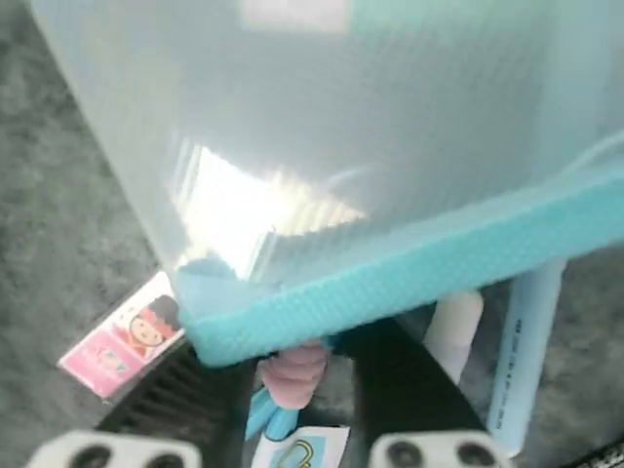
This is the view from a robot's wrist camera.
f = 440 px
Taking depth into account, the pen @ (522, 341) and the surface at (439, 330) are 2 cm apart.
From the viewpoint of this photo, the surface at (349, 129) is 11 cm away.
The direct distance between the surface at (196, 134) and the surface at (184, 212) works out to 2 cm.
